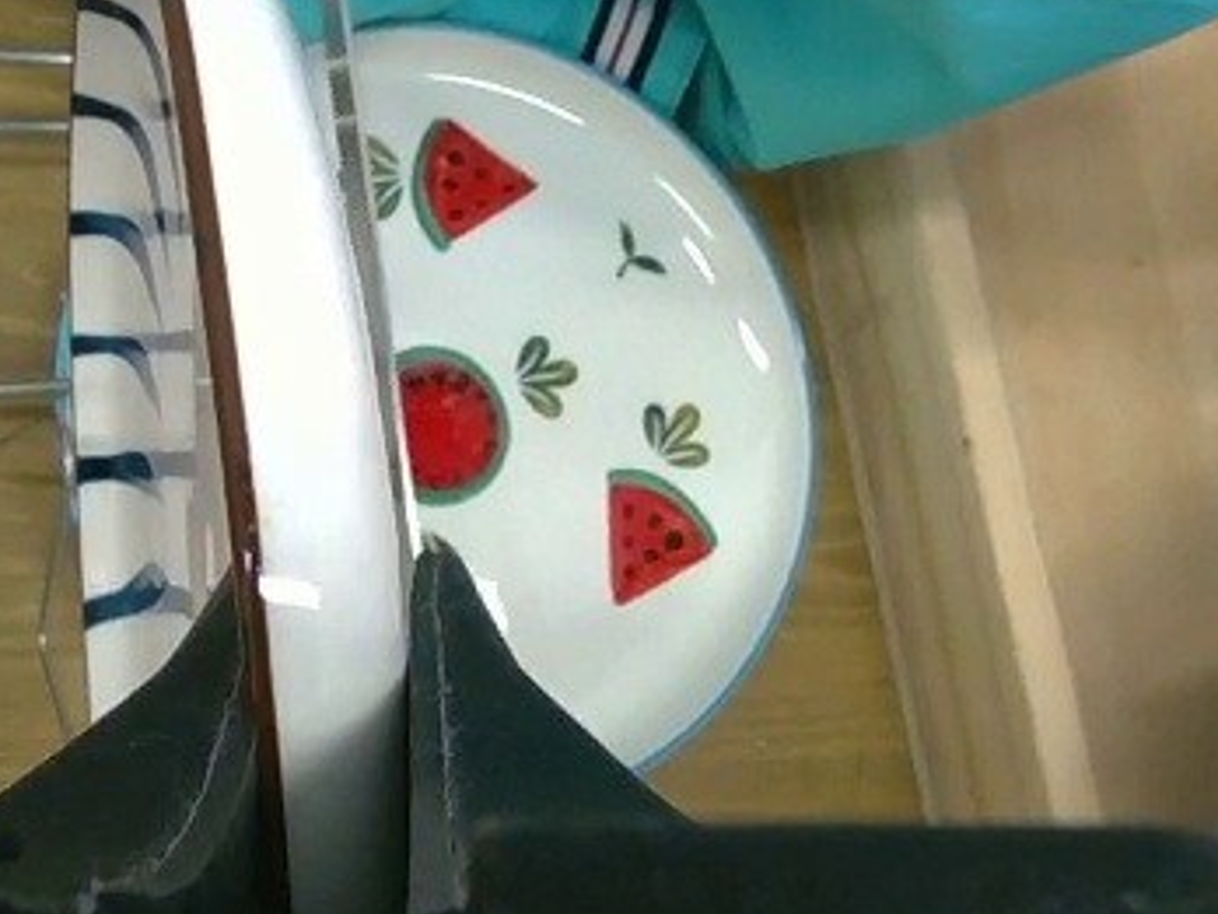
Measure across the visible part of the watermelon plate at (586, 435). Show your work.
True span ≈ 18.8 cm
Edge pixels: (558, 60), (661, 760)
Apparent span = √((661 - 558)² + (760 - 60)²) = 708 px
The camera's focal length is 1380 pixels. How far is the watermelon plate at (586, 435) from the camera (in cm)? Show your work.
Distance = focal length × true span / apparent span = 1380 × 18.8 / 708 = 36.6 cm
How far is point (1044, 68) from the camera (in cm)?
27.6
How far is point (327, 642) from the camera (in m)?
0.10
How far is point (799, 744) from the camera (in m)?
0.39
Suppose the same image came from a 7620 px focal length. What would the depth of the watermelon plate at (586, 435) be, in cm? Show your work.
Distance = focal length × true span / apparent span = 7620 × 18.8 / 708 = 202.3 cm
